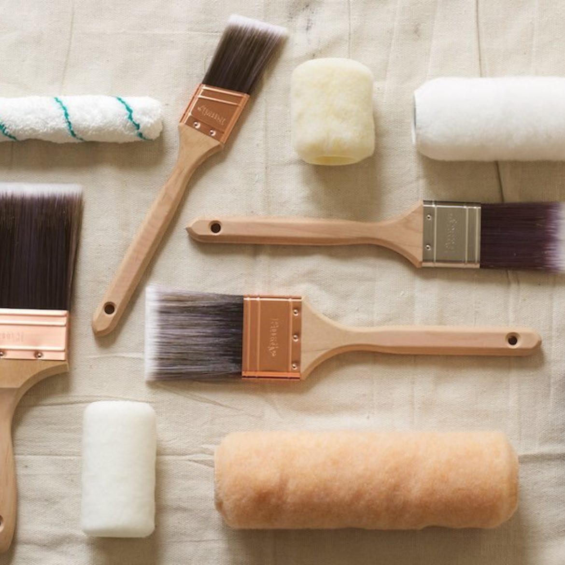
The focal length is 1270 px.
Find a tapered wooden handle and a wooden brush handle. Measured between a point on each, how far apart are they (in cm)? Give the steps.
Tapered wooden handle: at (408, 341), depth: about 98.6 cm
Wooden brush handle: at (315, 231), depth: about 99.4 cm
Offset across the image: about 11.2 cm
Depth offset = 99.4 - 98.6 = 0.8 cm
Straight-line distance = sqrt(offset across the image^2 + depth offset^2) = sqrt(11.2^2 + 0.8^2) = 11.2 cm
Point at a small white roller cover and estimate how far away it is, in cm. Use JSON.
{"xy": [119, 469], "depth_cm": 94.5}
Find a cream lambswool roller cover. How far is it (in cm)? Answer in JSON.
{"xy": [364, 481], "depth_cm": 93.5}
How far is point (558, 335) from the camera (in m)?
1.00
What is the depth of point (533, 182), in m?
1.01
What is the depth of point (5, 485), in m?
0.97
